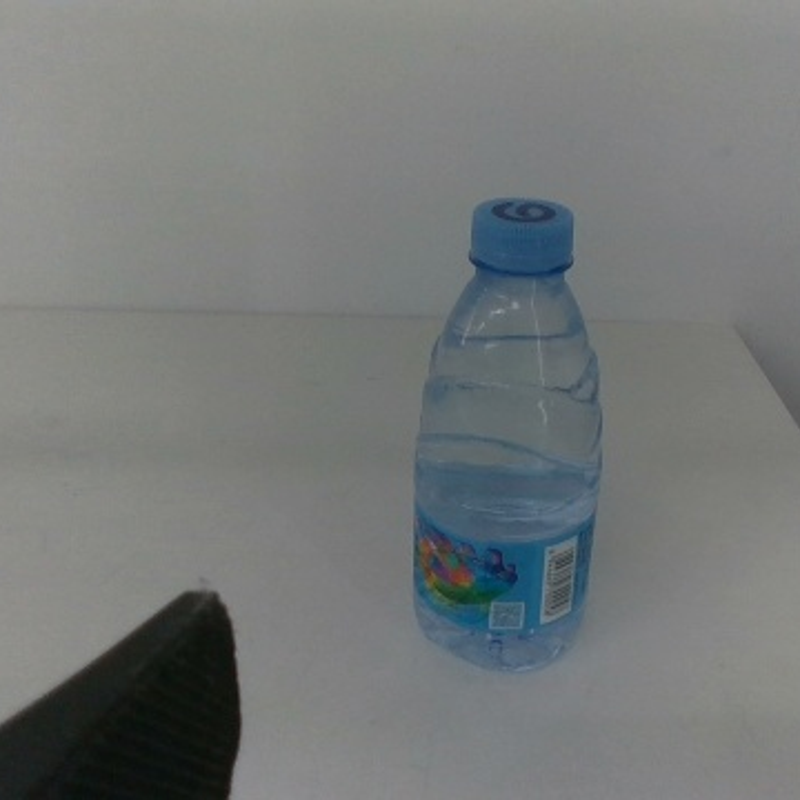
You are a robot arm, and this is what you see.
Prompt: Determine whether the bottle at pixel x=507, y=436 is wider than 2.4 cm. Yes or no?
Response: yes

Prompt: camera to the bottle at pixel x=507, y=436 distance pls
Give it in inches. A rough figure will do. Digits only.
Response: 13

